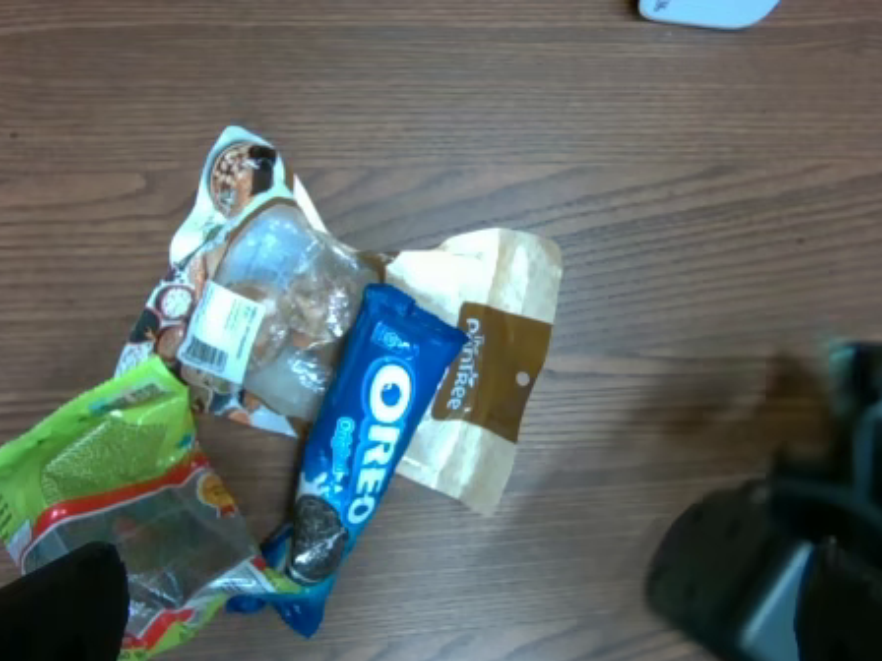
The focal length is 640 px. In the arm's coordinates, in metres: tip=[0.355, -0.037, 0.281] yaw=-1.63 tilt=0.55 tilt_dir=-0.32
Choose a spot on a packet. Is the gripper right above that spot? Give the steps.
Packet: at (404, 345)
Where the gripper would land: (377, 454)
Offset right in the picture ≈ 0.012 m
Offset up in the picture ≈ 0.055 m
Picture right, in the arm's axes = (cos(yaw), sin(yaw)) = (cos(-1.63), sin(-1.63)) = (-0.059, -0.998)
Picture up, in the arm's axes = (-sin(yaw), cos(yaw)) = (0.998, -0.059)
Move = offset right × picture right + offset up × picture up = 0.012 × (-0.059, -0.998) + 0.055 × (0.998, -0.059) = (0.054, -0.015) m
Goal = tip + move = (0.355, -0.037) + (0.054, -0.015) = (0.409, -0.052) m
Length of the move = √(0.054² + (-0.015)²) = 0.056 m
Lined up (within 0.02 m)? 0.056 ≥ 0.02, so no
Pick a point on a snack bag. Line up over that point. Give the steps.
Snack bag: at (103, 479)
Where the gripper would land: (377, 454)
Offset right in the picture ≈ -0.133 m
Offset up in the picture ≈ -0.012 m
Picture right, in the arm's axes = (cos(yaw), sin(yaw)) = (cos(-1.63), sin(-1.63)) = (-0.059, -0.998)
Picture up, in the arm's axes = (-sin(yaw), cos(yaw)) = (0.998, -0.059)
Move = offset right × picture right + offset up × picture up = -0.133 × (-0.059, -0.998) + (-0.012) × (0.998, -0.059) = (-0.004, 0.133) m
Goal = tip + move = (0.355, -0.037) + (-0.004, 0.133) = (0.351, 0.096) m
Length of the move = √((-0.004)² + 0.133²) = 0.133 m
Lined up before the move (within 0.02 m)? 0.133 ≥ 0.02, so no
